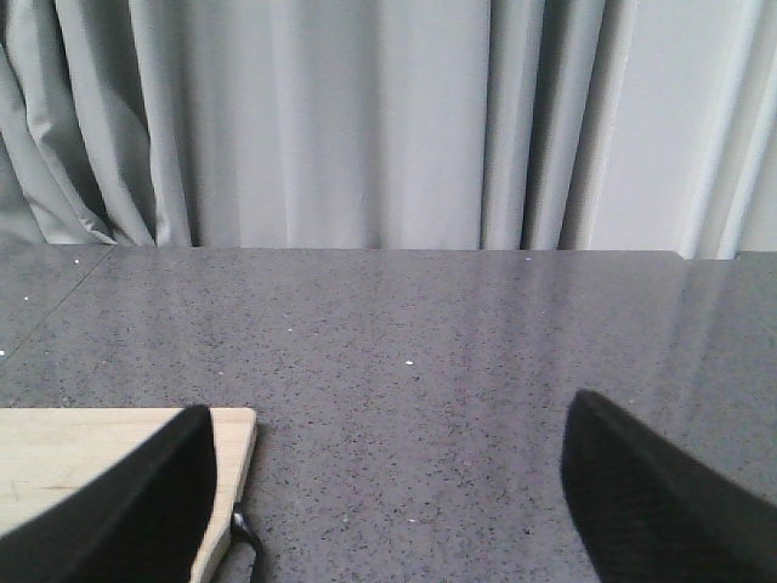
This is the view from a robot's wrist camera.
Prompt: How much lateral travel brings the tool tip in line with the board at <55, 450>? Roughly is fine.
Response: 21 centimeters to the left

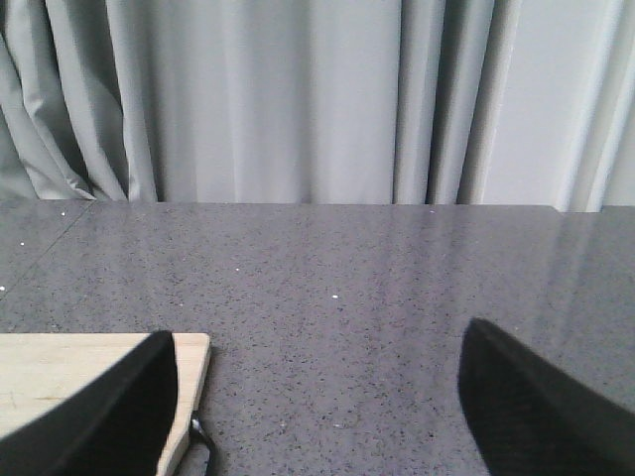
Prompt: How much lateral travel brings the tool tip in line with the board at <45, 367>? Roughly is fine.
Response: 21 centimeters to the left

